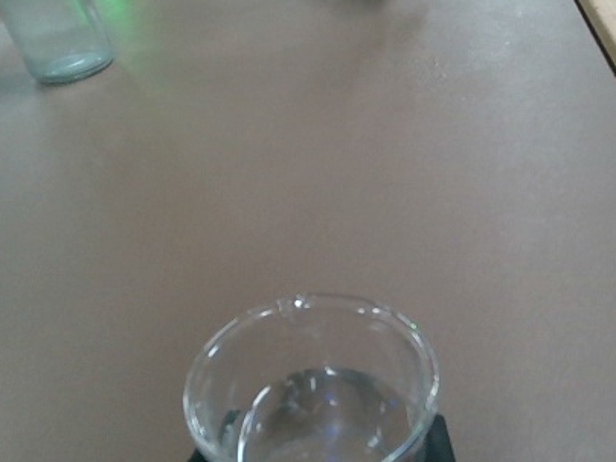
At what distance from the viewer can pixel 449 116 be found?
1.206ft

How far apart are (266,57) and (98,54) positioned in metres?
0.15

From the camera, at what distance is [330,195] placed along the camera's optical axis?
12.74 inches

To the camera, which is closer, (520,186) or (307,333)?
(307,333)

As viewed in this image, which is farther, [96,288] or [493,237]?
[96,288]

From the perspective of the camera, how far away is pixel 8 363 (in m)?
0.27

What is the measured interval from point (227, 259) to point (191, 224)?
41 mm

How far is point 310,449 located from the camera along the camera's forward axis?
157 millimetres

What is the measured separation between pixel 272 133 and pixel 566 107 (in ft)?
0.62

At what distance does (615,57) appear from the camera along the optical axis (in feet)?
1.24

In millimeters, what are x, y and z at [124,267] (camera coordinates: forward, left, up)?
(307, 91, -18)

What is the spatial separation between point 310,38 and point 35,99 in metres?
0.23

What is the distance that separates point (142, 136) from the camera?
16.49 inches

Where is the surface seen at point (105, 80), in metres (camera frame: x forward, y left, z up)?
(0.516, 0.168, 0.127)

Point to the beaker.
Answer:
(310, 435)

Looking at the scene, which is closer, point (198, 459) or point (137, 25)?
point (198, 459)

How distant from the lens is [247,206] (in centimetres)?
33.0

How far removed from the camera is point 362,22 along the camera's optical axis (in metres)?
0.53
